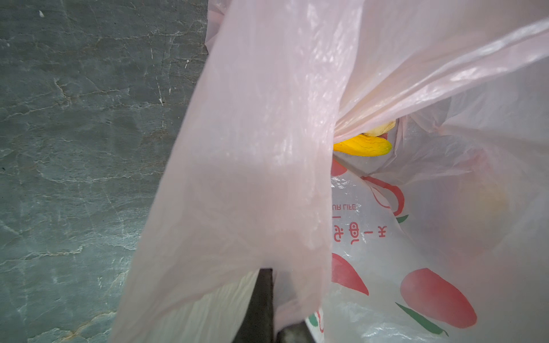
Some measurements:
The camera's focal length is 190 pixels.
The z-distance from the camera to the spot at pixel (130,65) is 0.177 meters.
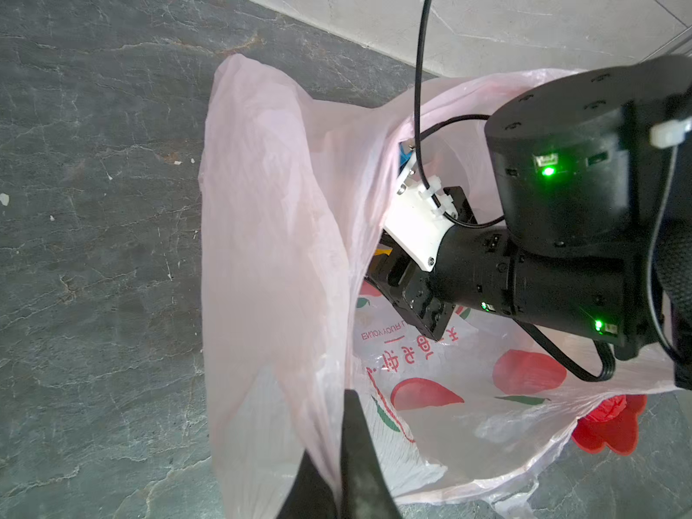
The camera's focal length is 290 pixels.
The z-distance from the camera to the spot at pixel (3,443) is 0.193 meters.
